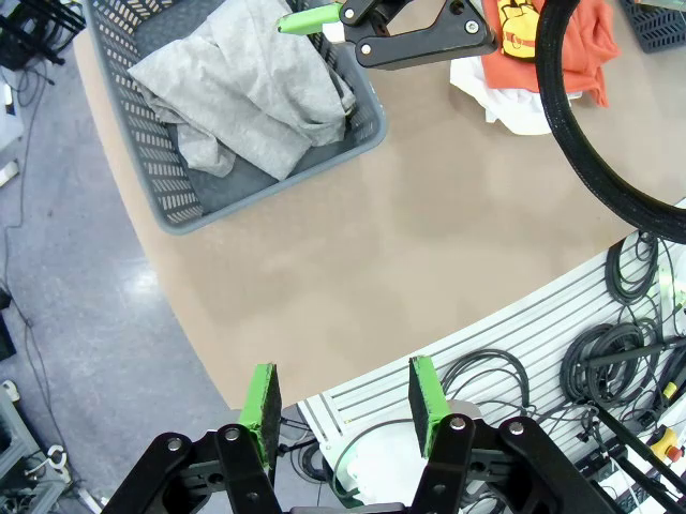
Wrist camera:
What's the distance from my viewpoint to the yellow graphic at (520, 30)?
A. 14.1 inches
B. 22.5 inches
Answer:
A.
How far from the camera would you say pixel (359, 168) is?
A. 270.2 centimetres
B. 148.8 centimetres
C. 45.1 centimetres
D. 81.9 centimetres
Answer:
C.
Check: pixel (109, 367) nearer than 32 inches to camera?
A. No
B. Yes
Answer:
A.
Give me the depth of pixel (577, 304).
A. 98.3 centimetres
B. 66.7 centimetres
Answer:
B.
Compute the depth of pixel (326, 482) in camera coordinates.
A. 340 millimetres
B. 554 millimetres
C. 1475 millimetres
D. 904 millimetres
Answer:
C.
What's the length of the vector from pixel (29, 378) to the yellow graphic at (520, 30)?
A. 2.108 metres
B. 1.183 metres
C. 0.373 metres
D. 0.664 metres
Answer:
A.
